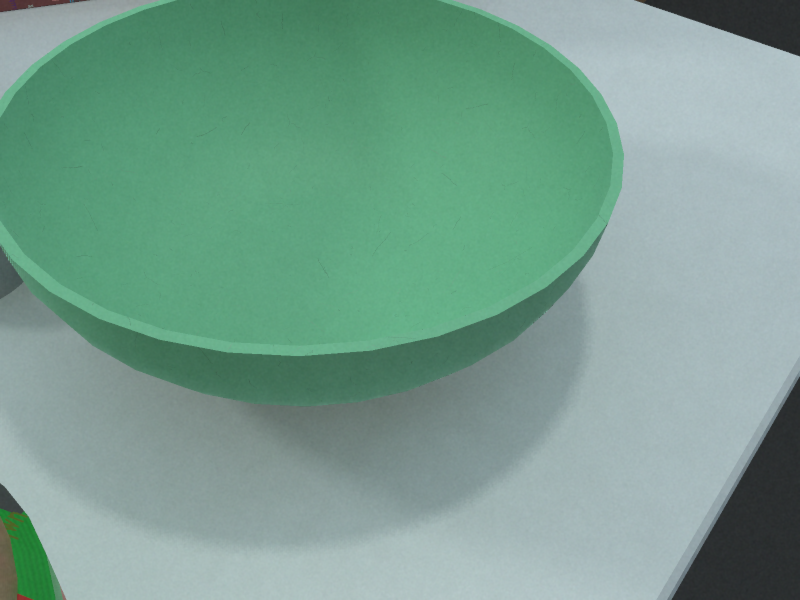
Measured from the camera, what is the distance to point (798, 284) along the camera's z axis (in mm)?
305

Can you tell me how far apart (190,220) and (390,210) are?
0.067 m

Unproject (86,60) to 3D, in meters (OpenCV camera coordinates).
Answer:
(-0.099, -0.075, 0.292)

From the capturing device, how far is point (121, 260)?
0.283 meters

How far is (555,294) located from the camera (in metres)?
0.226

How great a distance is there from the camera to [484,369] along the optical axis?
27.3cm

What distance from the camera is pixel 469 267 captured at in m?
0.295

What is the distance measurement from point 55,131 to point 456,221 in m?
0.129

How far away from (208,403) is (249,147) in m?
0.107

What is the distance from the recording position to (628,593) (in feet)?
0.734

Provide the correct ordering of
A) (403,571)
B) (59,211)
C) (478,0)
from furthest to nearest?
(478,0) → (59,211) → (403,571)

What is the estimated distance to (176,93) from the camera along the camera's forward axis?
31.8cm

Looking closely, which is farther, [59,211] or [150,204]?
[150,204]

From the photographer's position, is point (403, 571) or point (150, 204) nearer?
point (403, 571)

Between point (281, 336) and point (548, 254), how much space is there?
0.082 m

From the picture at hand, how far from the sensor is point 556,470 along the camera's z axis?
9.79 inches

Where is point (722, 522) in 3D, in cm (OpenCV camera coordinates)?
(33.6, 23.2, 96.8)

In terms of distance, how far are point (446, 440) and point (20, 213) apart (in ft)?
0.433

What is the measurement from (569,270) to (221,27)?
166 mm

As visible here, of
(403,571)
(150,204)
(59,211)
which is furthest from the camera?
(150,204)

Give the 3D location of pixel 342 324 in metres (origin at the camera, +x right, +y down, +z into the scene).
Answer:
(-0.017, 0.007, 0.279)

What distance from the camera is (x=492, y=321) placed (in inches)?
8.26

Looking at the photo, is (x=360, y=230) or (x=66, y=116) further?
(x=360, y=230)
